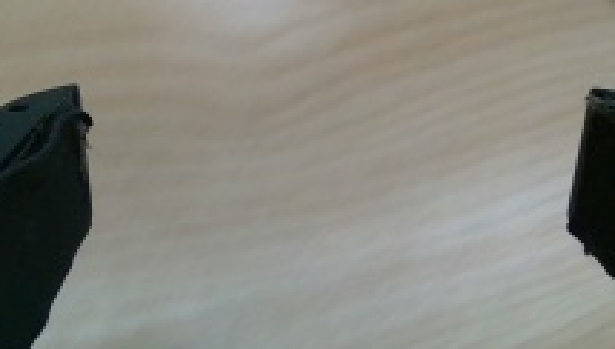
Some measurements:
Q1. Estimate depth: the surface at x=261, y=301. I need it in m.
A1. 0.135

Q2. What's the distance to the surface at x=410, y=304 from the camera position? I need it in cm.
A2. 14.1

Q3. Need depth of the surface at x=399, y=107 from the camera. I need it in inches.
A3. 6.7

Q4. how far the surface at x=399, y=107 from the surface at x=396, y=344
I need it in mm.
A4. 64

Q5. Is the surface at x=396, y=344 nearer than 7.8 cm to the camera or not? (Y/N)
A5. N

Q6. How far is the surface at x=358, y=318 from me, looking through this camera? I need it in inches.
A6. 5.4

